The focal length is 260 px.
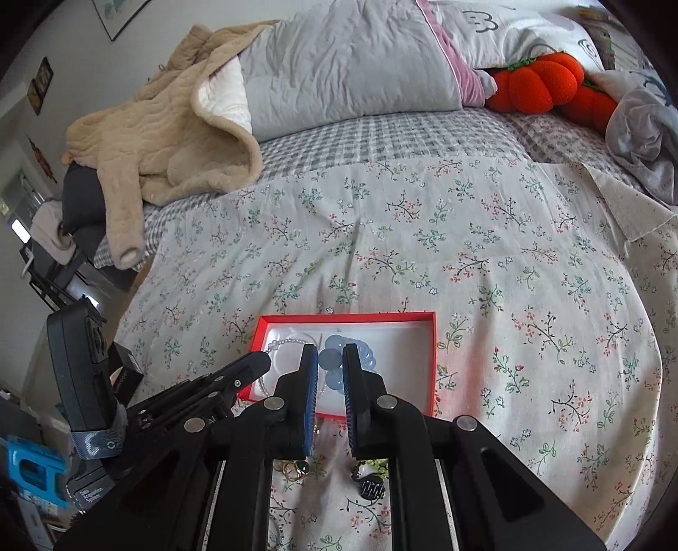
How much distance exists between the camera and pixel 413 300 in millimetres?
284

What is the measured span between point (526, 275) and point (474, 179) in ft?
0.608

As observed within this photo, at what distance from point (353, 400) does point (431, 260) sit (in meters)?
0.269

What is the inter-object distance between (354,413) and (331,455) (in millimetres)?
191

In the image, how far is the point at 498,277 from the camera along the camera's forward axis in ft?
0.851

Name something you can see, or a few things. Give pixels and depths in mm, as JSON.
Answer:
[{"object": "jacket", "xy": [170, 140], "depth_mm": 735}, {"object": "bedspread", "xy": [466, 237], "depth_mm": 326}, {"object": "pillow", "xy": [348, 68], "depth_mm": 481}]

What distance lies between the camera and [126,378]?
0.339 m

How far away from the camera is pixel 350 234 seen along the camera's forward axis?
0.407 meters

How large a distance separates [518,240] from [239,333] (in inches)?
16.26

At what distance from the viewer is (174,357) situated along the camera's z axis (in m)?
0.355

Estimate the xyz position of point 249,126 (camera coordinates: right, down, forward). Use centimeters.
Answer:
(-21.6, -42.1, 56.8)

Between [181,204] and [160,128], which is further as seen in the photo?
[160,128]

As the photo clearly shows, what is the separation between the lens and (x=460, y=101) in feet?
1.514

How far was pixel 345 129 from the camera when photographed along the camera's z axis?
575 mm

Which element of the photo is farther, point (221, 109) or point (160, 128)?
point (160, 128)

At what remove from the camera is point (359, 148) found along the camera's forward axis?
471mm

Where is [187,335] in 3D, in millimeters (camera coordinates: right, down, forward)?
(-233, 79, 372)

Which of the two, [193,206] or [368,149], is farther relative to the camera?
[193,206]
